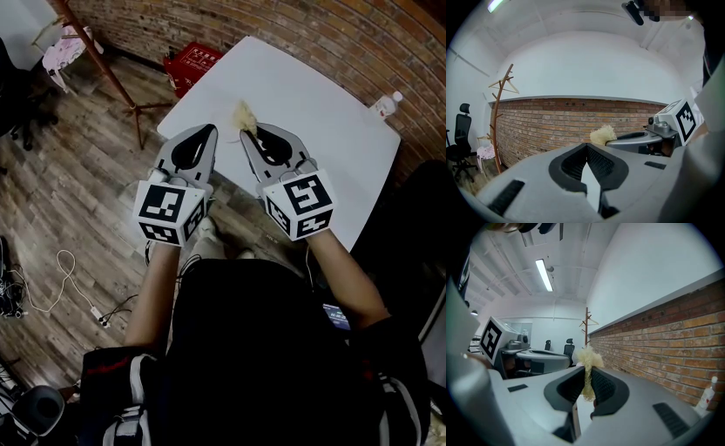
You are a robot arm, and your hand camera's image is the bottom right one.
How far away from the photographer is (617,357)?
900 mm

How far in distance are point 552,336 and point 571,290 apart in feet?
6.92

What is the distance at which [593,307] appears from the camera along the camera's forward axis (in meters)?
1.73

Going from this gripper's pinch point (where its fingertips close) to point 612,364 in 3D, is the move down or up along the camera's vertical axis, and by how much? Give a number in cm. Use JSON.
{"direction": "down", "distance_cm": 45.8}

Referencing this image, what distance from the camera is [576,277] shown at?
177.8 centimetres

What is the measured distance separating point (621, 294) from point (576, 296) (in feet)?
8.60

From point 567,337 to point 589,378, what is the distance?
2.75 metres

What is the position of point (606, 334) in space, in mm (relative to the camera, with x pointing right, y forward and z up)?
(380, 1282, -7)

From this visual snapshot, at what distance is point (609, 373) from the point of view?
0.231 feet

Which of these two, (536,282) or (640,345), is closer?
(640,345)

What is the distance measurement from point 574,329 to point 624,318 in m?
2.35

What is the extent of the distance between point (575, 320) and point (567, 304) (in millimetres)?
905

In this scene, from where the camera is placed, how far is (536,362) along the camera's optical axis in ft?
0.26

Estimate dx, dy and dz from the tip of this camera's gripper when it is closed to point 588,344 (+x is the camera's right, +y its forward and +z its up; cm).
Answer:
(5.5, 260.0, -38.1)

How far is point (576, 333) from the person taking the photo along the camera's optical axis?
280.6 centimetres

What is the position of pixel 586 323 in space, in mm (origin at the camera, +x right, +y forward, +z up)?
(-9, 1018, 159)

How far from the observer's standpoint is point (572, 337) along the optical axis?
9.024ft

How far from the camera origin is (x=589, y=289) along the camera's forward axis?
7.559 feet

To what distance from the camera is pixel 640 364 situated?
1.651 ft

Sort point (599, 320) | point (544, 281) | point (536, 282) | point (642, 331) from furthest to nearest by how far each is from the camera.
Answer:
1. point (536, 282)
2. point (544, 281)
3. point (599, 320)
4. point (642, 331)

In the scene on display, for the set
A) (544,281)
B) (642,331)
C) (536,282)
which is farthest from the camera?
(536,282)

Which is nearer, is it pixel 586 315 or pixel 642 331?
pixel 642 331

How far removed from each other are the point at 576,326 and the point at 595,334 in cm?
122.7

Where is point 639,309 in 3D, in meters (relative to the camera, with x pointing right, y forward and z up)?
(0.433, 0.448, 0.202)

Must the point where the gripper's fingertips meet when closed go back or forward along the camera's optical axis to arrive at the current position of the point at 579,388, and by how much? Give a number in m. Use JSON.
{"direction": "back", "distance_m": 0.027}

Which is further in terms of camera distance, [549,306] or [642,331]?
[549,306]

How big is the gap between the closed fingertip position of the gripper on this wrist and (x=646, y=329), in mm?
673
